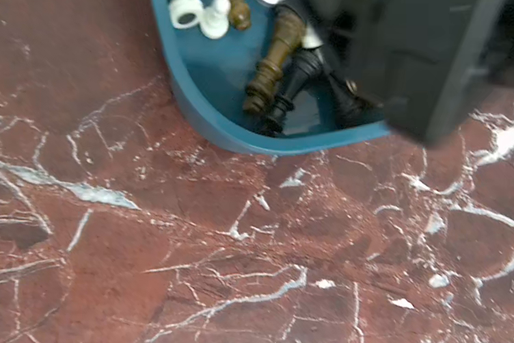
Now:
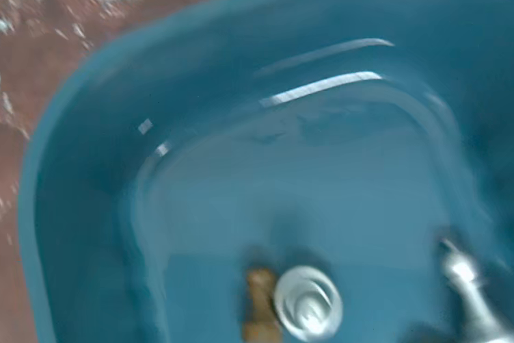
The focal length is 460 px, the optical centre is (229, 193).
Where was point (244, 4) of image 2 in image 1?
out of view
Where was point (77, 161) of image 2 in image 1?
out of view
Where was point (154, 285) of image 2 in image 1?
out of view
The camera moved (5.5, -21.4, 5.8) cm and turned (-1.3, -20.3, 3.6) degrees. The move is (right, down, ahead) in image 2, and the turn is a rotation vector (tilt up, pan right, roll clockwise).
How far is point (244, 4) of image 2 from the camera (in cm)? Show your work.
Match in image 1: out of view, so can't triangulate
Depth by eye ≈ 13.3 cm
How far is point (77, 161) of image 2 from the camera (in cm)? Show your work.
Match in image 1: out of view, so can't triangulate
Depth by eye ≈ 15.2 cm
